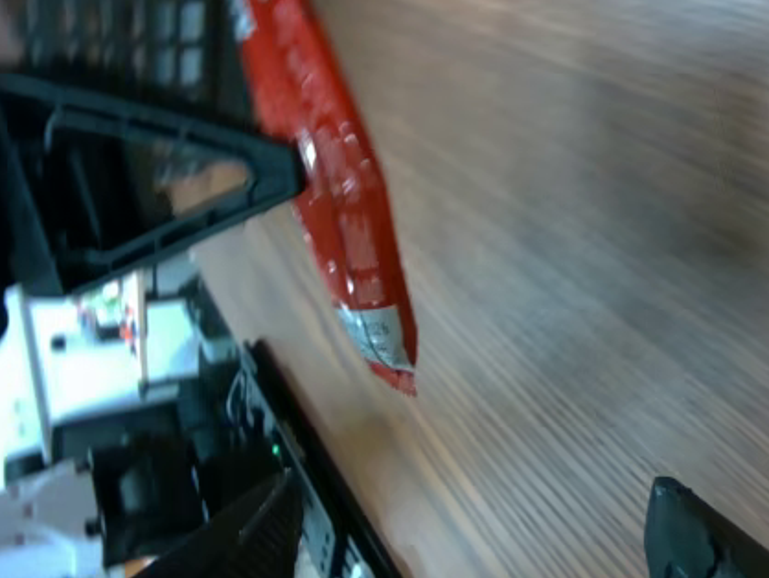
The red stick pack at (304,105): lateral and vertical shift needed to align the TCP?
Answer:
Correction is 5 centimeters to the left and 5 centimeters up.
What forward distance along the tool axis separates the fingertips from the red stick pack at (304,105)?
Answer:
Estimated 10 centimeters.
